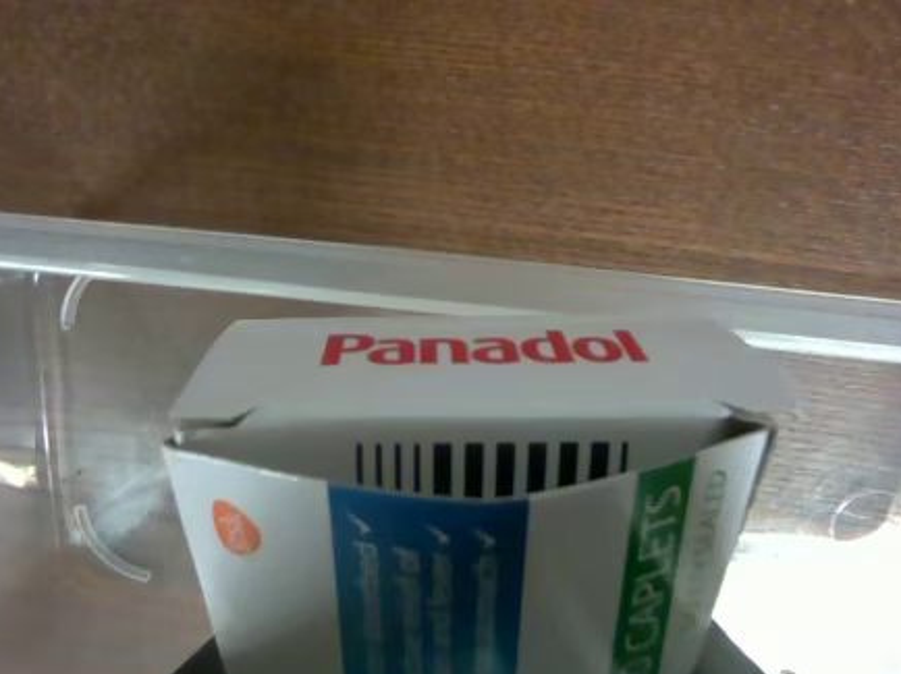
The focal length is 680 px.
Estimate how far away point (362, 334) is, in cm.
7.3
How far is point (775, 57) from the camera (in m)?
0.15
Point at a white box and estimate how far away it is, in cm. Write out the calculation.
Location: (480, 614)
Endpoints: (185, 531), (738, 531)
Size in pixels = 738 - 185 = 553 px
True size ≈ 5.1 cm
Distance = focal length · true size / size in pixels = 680 · 5.1 / 553 = 6.3 cm
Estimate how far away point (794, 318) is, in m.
0.17
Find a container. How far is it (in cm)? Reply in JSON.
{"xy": [1, 334], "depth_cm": 19.2}
